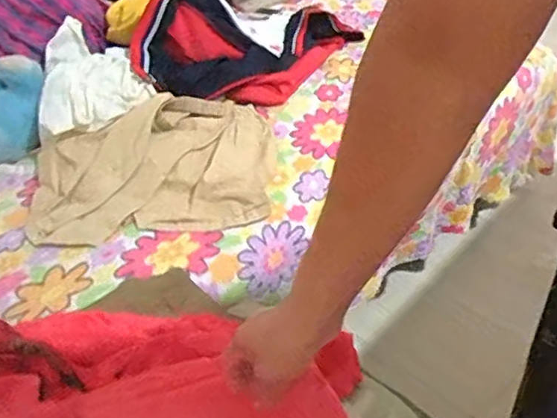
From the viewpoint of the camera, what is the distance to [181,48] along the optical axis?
1089 mm

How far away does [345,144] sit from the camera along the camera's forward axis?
1.245 ft

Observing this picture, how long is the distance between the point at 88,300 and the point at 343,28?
0.851m

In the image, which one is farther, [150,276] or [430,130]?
[150,276]

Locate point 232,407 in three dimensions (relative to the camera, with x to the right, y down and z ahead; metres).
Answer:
(-0.043, 0.182, 0.540)

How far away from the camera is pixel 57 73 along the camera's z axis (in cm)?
101.4

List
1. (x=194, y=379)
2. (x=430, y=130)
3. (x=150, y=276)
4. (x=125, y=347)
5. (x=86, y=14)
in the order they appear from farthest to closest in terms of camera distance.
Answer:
1. (x=86, y=14)
2. (x=150, y=276)
3. (x=125, y=347)
4. (x=194, y=379)
5. (x=430, y=130)

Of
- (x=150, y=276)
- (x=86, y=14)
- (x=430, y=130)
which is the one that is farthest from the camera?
(x=86, y=14)

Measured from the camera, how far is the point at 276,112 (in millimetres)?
1083

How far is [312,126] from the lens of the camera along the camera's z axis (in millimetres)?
1031

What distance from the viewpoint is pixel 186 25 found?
43.16 inches

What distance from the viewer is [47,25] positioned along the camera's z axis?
1.058 m

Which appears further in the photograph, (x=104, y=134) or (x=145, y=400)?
(x=104, y=134)

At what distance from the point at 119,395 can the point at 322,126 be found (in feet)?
2.055

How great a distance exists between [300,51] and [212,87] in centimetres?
24.1

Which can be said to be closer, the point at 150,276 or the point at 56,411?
the point at 56,411

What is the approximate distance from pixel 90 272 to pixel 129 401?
30.0 cm

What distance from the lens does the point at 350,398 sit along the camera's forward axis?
618 millimetres

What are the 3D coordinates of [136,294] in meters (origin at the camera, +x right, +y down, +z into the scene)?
(-0.177, 0.106, 0.729)

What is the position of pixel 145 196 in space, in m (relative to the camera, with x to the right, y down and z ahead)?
(-0.202, -0.019, 0.883)

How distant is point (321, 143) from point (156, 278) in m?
0.388

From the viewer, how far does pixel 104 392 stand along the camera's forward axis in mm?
535

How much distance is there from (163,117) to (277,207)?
0.874ft
